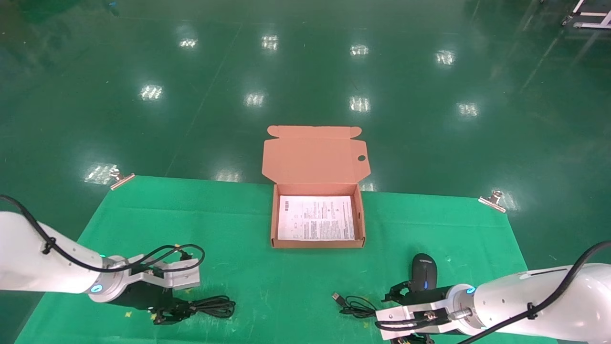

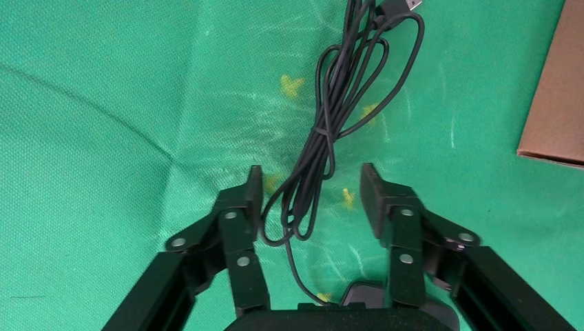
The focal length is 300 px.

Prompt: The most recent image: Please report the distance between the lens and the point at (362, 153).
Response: 197 millimeters.

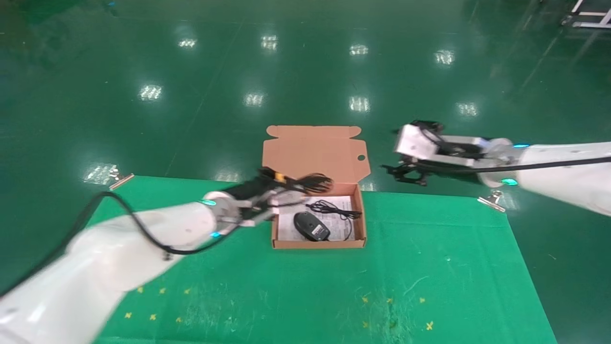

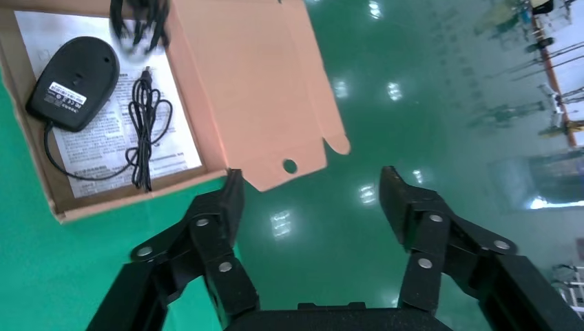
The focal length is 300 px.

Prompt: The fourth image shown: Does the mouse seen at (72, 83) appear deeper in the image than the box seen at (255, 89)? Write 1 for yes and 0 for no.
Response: 0

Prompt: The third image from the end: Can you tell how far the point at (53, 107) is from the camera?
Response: 139 millimeters.

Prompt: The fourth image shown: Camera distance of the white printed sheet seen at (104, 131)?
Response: 342 millimeters.

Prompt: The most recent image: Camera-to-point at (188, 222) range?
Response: 111 millimeters.

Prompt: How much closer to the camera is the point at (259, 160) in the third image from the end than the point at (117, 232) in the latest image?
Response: 157 millimeters.

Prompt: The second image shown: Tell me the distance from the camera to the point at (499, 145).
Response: 234 millimeters.

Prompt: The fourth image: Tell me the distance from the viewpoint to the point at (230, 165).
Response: 392 millimeters.

